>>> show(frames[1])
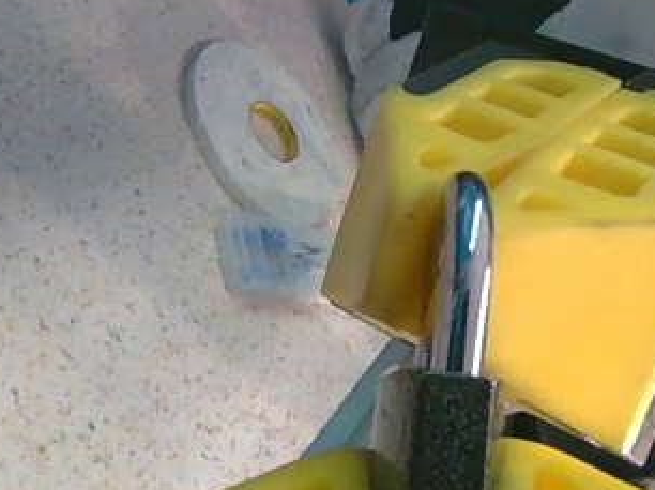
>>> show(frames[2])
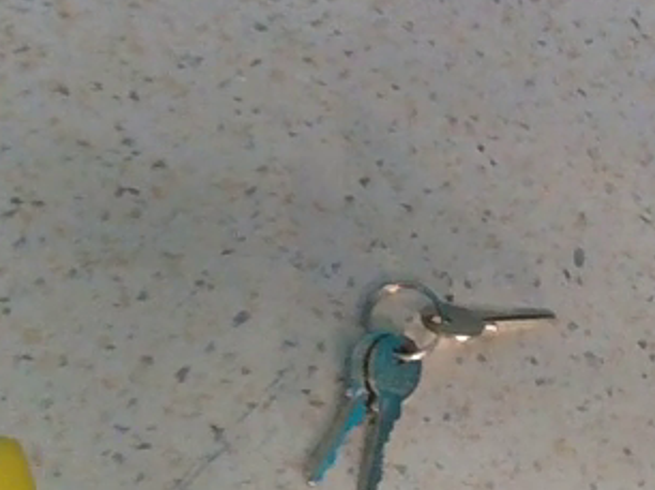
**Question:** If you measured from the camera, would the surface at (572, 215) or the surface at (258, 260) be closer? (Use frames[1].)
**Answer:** The surface at (572, 215).

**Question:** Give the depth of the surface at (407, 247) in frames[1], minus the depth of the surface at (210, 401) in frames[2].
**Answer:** -0.11 m.

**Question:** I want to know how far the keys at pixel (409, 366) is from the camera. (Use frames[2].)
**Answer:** About 0.21 m.

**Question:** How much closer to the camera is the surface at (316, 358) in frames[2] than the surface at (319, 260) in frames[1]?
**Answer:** 0.27 m.

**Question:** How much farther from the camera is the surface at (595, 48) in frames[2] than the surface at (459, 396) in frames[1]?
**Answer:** 0.18 m.

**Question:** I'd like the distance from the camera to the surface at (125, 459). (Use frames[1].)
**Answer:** About 0.35 m.

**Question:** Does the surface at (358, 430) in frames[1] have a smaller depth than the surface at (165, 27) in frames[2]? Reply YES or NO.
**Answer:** NO.

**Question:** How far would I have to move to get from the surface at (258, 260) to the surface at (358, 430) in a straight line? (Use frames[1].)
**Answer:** About 0.11 m.

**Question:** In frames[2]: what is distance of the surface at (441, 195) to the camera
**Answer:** About 0.23 m.

